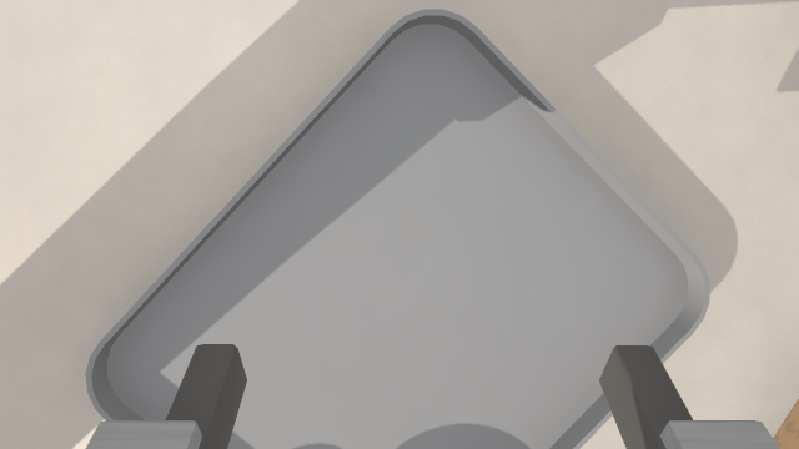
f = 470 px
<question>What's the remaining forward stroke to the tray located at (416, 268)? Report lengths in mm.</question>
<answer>about 64 mm</answer>
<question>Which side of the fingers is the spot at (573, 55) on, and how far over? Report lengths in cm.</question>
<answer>6.8 cm right</answer>
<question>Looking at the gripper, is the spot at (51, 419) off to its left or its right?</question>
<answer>left</answer>
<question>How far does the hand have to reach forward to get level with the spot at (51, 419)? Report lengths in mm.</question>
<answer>about 26 mm</answer>
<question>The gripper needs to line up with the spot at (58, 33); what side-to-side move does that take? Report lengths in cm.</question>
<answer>14.2 cm left</answer>
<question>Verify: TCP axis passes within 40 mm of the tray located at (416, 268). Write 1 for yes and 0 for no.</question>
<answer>1</answer>
